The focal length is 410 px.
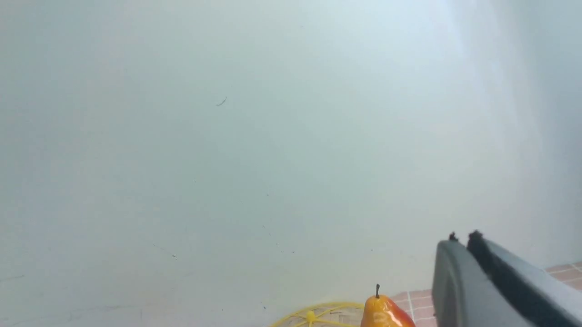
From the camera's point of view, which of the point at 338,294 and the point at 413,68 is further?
the point at 338,294

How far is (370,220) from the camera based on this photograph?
0.739 m

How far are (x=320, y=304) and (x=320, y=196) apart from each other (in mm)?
207

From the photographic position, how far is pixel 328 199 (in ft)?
2.428

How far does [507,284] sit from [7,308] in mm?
1044

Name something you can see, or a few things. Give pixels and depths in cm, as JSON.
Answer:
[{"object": "pear", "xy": [384, 313], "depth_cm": 54.3}]

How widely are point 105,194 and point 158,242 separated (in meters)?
0.133

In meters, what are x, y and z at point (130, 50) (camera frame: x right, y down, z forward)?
(-0.286, -0.204, 0.699)

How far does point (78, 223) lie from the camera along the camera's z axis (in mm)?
794

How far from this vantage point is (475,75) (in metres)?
0.669

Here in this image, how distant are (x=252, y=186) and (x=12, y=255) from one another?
513 millimetres

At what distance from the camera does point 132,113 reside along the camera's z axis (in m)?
0.730

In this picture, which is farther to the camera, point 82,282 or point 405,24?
point 82,282

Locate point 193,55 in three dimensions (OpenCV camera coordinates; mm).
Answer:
(-180, -195, 698)

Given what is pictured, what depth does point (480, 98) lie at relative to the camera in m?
0.676

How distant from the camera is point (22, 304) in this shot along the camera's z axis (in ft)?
2.786

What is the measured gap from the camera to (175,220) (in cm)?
77.7
